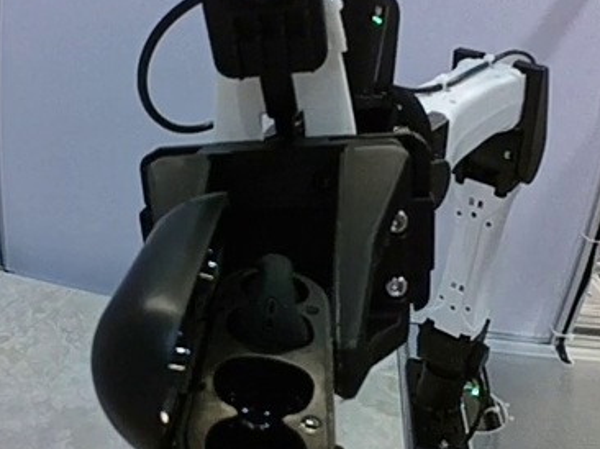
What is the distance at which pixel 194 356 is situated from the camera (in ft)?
0.28

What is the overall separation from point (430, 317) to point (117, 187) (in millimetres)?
542

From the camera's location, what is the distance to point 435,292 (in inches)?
27.06

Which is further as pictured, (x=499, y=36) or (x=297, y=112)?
(x=499, y=36)

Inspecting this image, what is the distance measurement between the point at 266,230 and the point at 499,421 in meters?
0.64

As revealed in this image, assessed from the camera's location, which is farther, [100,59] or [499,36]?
[100,59]

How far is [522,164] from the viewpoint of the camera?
503 millimetres

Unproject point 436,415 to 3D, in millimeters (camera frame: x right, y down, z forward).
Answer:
(177, 244, 675)

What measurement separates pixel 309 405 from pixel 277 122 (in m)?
0.12

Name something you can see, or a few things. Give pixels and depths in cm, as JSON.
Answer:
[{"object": "charging case", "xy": [250, 439], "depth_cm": 8.1}]

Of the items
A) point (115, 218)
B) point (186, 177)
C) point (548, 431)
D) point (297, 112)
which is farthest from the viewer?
point (115, 218)

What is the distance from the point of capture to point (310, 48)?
16.3 centimetres

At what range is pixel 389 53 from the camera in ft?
0.90

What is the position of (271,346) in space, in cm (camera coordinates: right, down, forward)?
(-0.5, 2.1, 9.5)

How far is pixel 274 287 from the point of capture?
103 mm

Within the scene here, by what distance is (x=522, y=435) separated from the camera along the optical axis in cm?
67.8

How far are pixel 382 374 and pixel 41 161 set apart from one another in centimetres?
65.4

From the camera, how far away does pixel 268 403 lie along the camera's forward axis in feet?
0.29
